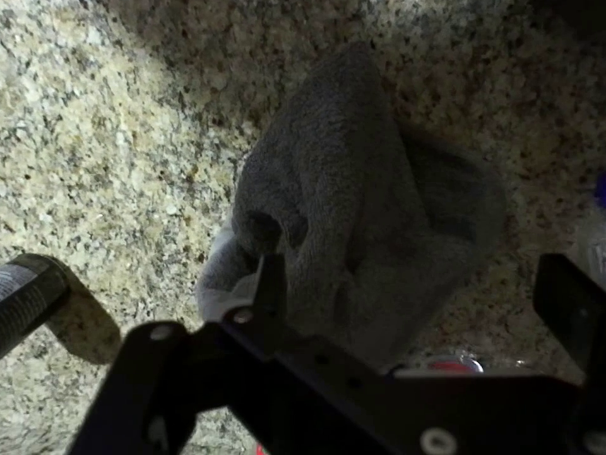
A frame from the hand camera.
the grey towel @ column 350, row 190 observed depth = 29.4 cm
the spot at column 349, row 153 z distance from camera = 30.1 cm
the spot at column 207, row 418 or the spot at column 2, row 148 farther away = the spot at column 207, row 418
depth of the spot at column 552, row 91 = 35.5 cm
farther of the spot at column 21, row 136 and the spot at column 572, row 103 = the spot at column 21, row 136
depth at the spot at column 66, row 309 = 48.4 cm
